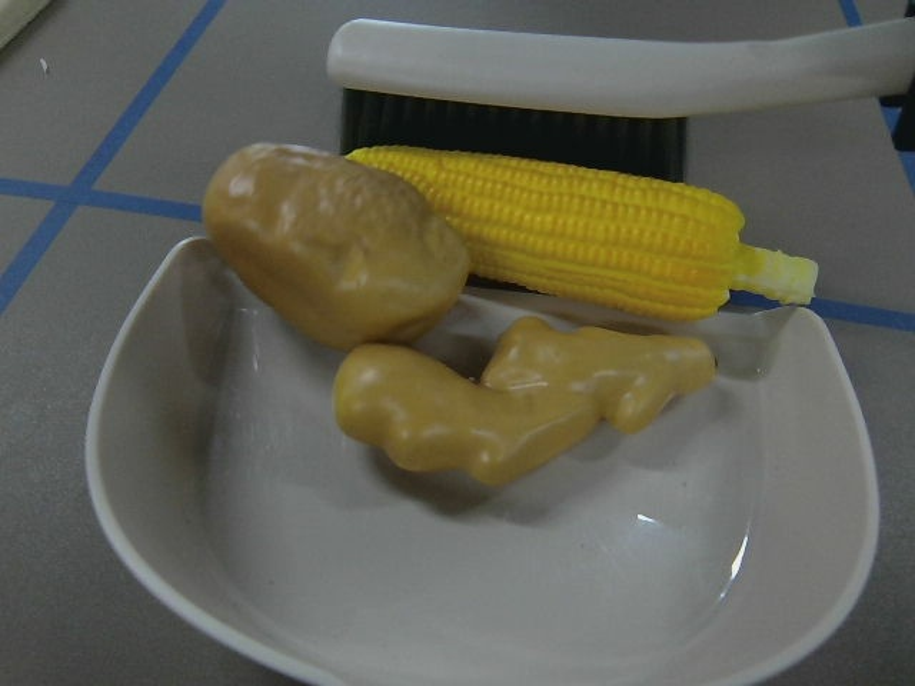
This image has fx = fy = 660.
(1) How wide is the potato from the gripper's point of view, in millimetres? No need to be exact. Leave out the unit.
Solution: 58
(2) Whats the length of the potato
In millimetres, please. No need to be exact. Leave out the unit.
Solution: 83
